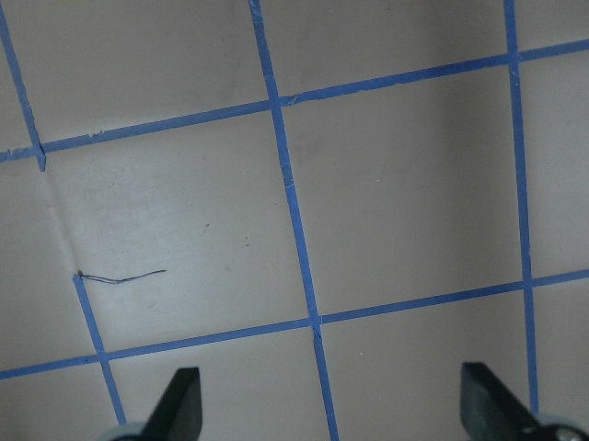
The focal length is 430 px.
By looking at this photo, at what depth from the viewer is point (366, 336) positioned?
0.489 meters

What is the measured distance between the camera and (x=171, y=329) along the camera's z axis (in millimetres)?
485

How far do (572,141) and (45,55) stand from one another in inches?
21.18

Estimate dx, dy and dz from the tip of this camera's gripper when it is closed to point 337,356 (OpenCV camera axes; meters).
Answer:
(0.035, 0.099, 0.334)

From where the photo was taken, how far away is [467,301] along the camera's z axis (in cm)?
48.0

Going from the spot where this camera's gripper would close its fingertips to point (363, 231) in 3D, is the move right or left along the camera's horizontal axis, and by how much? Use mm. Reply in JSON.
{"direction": "right", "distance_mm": 60}

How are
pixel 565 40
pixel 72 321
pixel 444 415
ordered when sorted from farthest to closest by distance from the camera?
pixel 444 415 → pixel 72 321 → pixel 565 40

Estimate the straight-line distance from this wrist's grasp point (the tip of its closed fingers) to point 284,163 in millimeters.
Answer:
307

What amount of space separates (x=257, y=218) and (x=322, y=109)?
131 millimetres

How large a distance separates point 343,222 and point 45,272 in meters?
0.331

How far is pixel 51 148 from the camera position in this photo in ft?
1.438

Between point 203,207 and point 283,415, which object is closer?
point 203,207

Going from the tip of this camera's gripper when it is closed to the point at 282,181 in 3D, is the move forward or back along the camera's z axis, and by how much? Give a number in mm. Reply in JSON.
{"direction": "forward", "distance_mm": 288}

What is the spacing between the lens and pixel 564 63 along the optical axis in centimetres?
42.3

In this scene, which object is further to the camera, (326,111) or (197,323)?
(197,323)

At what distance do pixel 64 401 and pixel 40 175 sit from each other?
271 millimetres

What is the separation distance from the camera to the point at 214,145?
0.439 meters

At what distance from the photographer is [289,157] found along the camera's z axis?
44.2 centimetres

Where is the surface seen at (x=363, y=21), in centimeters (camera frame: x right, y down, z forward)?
(6.5, -19.2, 41.3)

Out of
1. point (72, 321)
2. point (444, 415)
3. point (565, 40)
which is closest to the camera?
point (565, 40)

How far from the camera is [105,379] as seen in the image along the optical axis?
0.500 m

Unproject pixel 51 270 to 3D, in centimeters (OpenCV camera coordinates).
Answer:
(-26.9, 5.5, 46.8)

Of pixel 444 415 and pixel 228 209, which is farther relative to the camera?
pixel 444 415

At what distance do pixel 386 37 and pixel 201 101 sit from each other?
19.2cm

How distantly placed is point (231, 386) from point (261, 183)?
244 mm

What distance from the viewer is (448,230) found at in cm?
46.1

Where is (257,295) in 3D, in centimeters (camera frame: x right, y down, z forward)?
(-4.4, 8.3, 47.7)
